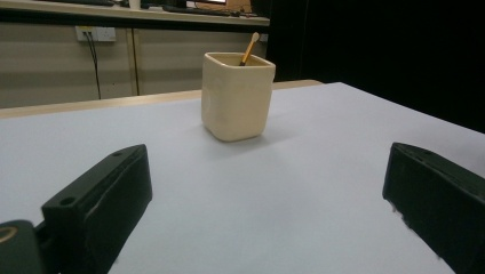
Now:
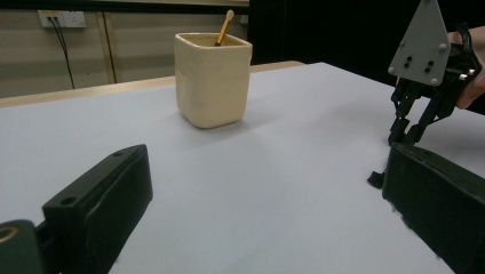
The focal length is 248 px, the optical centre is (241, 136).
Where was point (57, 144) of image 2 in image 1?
[93, 149]
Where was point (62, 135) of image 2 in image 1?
[97, 141]
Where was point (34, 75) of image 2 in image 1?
[66, 84]
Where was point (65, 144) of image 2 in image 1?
[100, 149]
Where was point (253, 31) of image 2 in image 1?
[272, 49]
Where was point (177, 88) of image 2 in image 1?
[203, 103]
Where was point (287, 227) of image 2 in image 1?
[304, 239]
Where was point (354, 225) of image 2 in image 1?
[369, 242]
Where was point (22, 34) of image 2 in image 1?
[59, 47]
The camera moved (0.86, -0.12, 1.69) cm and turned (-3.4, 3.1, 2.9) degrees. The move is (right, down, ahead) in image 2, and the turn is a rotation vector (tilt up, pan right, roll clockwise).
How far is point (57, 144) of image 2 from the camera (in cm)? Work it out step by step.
In image 1: (93, 149)
Lens distortion: small
Without the rotation = (93, 149) rotated by (3.4, -3.1, -2.9) degrees = (75, 143)
Disparity in x = 75 - 57 = 18 px
Pixels from centre = 75 - 241 = -166 px
Depth = (focal length * move right - pixels from centre * move ahead) / disparity = (248 * 0.86 - (-166) * 1.69) / 18 = (213.28 - (-280.54)) / 18 = 493.82 / 18 = 27.4 cm
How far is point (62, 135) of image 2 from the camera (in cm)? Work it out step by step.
In image 1: (97, 141)
Lens distortion: small
Without the rotation = (97, 141) rotated by (3.4, -3.1, -2.9) degrees = (79, 134)
Disparity in x = 79 - 62 = 17 px
Pixels from centre = 79 - 241 = -162 px
Depth = (focal length * move right - pixels from centre * move ahead) / disparity = (248 * 0.86 - (-162) * 1.69) / 17 = (213.28 - (-273.78)) / 17 = 487.06 / 17 = 28.7 cm
